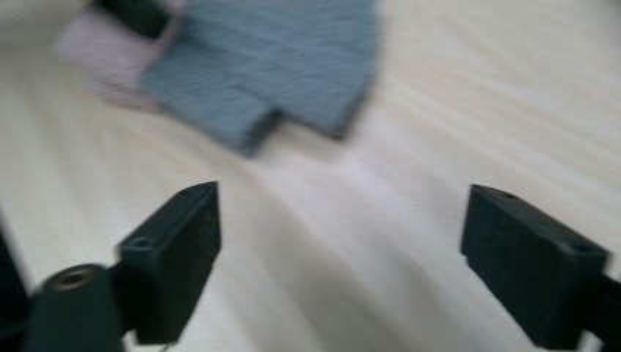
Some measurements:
Input: What is the depth value of the glove at column 286, row 57?
A. 0.097m
B. 0.054m
C. 0.322m
D. 0.177m
Output: D
Input: What is the depth value of pixel column 536, row 280?
A. 0.049m
B. 0.070m
Output: B
Input: the depth at pixel column 116, row 59?
A. 0.169m
B. 0.107m
Output: A
Input: Of the two, pixel column 359, row 157 and pixel column 302, row 30, which one is farther back?
A. pixel column 302, row 30
B. pixel column 359, row 157
Output: A
Input: Is pixel column 368, row 34 or pixel column 119, row 292 the nearer one?
A. pixel column 368, row 34
B. pixel column 119, row 292
Output: B
Input: How far from the camera would you say pixel column 290, row 173 is?
A. 0.083m
B. 0.153m
Output: B
Input: If you measured straight from pixel column 536, row 280 to the glove at column 286, row 57 with a ruler, what would you get?
A. 0.079m
B. 0.298m
C. 0.040m
D. 0.153m
Output: D
